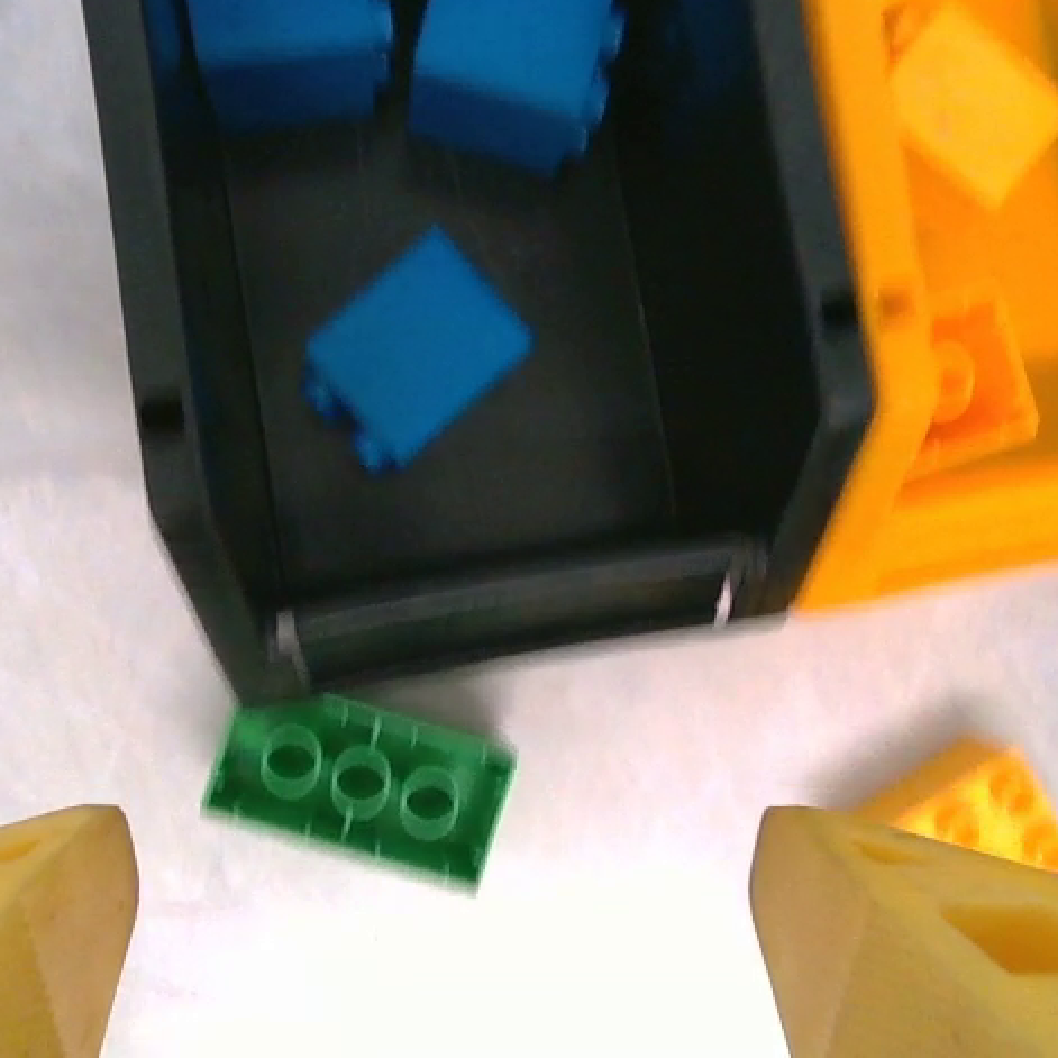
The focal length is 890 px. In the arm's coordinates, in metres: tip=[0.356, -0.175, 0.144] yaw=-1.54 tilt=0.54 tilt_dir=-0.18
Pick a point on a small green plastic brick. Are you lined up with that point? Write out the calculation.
Small green plastic brick: pixel (338, 771)
Where the gripper would land: (383, 712)
Offset right in the image: about -0.010 m
Offset up in the image: about -0.013 m
Image right, in the arm's axes = (cos(yaw), sin(yaw)) = (cos(-1.54), sin(-1.54)) = (0.031, -1.000)
Image up, in the arm's axes = (-sin(yaw), cos(yaw)) = (1.000, 0.031)
Move = offset right * image right + offset up * image up = -0.010 * (0.031, -1.000) + (-0.013) * (1.000, 0.031) = (-0.013, 0.010) m
Target = tip + move = (0.356, -0.175) + (-0.013, 0.010) = (0.343, -0.165) m
Length of the move = sqrt((-0.013)^2 + 0.010^2) = 0.016 m
Lined up (within 0.02 m)? 0.016 < 0.02, so yes
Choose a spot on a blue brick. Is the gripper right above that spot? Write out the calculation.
Blue brick: pixel (293, 52)
Where the gripper would land: (383, 712)
Offset right in the image: about -0.020 m
Offset up in the image: about 0.143 m
Image right, in the arm's axes = (cos(yaw), sin(yaw)) = (cos(-1.54), sin(-1.54)) = (0.031, -1.000)
Image up, in the arm's axes = (-sin(yaw), cos(yaw)) = (1.000, 0.031)
Move = offset right * image right + offset up * image up = -0.020 * (0.031, -1.000) + 0.143 * (1.000, 0.031) = (0.142, 0.024) m
Target = tip + move = (0.356, -0.175) + (0.142, 0.024) = (0.498, -0.151) m
Length of the move = sqrt(0.142^2 + 0.024^2) = 0.144 m
Lined up (within 0.02 m)? 0.144 >= 0.02, so no
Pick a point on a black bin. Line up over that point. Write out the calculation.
Black bin: pixel (645, 484)
Where the gripper would land: (383, 712)
Offset right in the image: about 0.067 m
Offset up in the image: about 0.053 m
Image right, in the arm's axes = (cos(yaw), sin(yaw)) = (cos(-1.54), sin(-1.54)) = (0.031, -1.000)
Image up, in the arm's axes = (-sin(yaw), cos(yaw)) = (1.000, 0.031)
Move = offset right * image right + offset up * image up = 0.067 * (0.031, -1.000) + 0.053 * (1.000, 0.031) = (0.055, -0.065) m
Target = tip + move = (0.356, -0.175) + (0.055, -0.065) = (0.411, -0.240) m
Length of the move = sqrt(0.055^2 + (-0.065)^2) = 0.085 m
Lined up already (within 0.02 m)? 0.085 >= 0.02, so no
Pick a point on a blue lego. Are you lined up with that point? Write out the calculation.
Blue lego: pixel (427, 340)
Where the gripper would land: (383, 712)
Offset right in the image: about 0.008 m
Offset up in the image: about 0.080 m
Image right, in the arm's axes = (cos(yaw), sin(yaw)) = (cos(-1.54), sin(-1.54)) = (0.031, -1.000)
Image up, in the arm's axes = (-sin(yaw), cos(yaw)) = (1.000, 0.031)
Move = offset right * image right + offset up * image up = 0.008 * (0.031, -1.000) + 0.080 * (1.000, 0.031) = (0.080, -0.006) m
Target = tip + move = (0.356, -0.175) + (0.080, -0.006) = (0.436, -0.181) m
Length of the move = sqrt(0.080^2 + (-0.006)^2) = 0.080 m
Lined up (within 0.02 m)? 0.080 >= 0.02, so no
